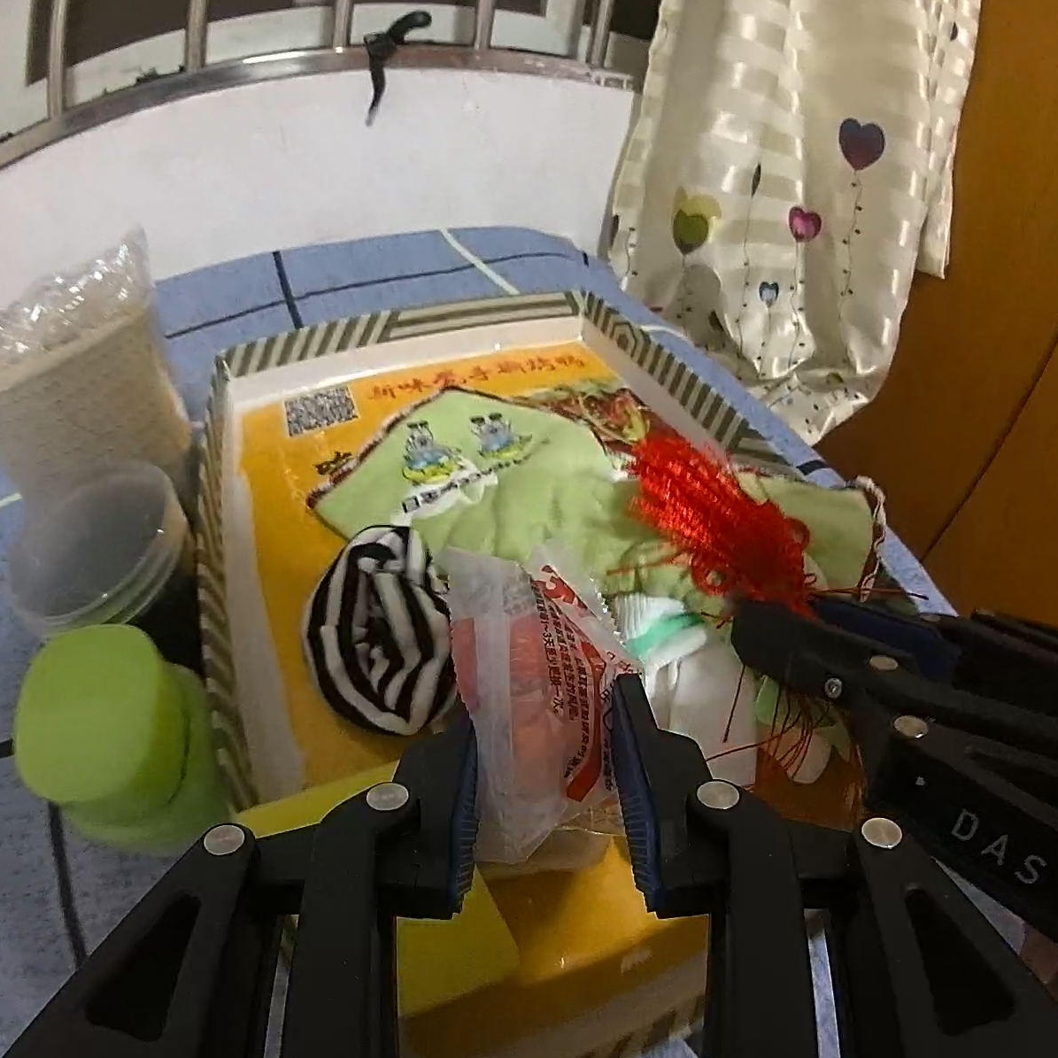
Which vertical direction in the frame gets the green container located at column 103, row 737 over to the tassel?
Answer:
Up.
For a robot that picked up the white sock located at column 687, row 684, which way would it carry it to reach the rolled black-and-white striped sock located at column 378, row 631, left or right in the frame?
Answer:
Left.
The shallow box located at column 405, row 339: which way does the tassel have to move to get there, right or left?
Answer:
Left.
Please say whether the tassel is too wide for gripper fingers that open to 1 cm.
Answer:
Yes.
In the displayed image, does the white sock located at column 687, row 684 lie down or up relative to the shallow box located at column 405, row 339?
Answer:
Down.
